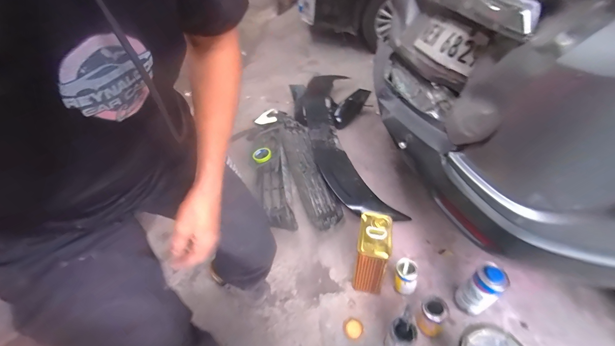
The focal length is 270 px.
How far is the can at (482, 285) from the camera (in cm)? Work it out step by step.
Edges: (461, 309), (502, 269)
Real size: about 18.2 cm
Size in the image = sqrt((502 - 461)^2 + (309 - 269)^2) = 57 px
Depth = focal length * real size / size in the image = 270 * 18.2 / 57 = 86.2 cm
